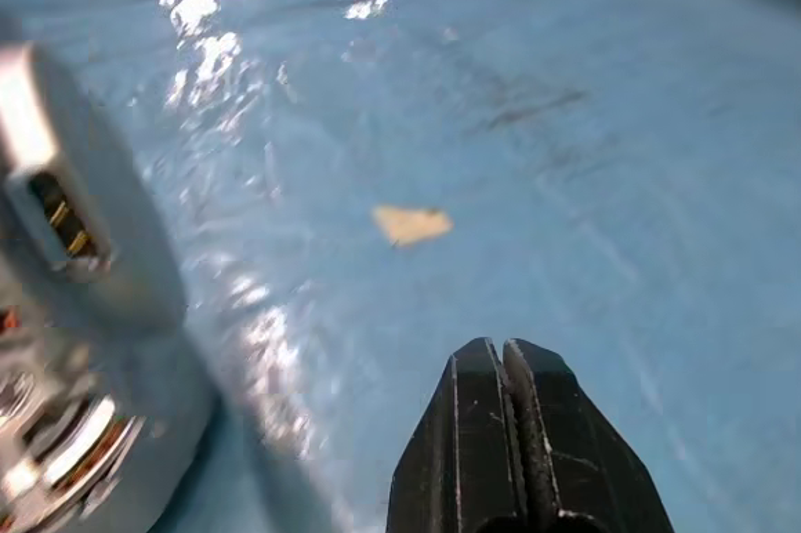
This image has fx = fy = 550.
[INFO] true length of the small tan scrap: 30 mm
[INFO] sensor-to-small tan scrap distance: 219 mm
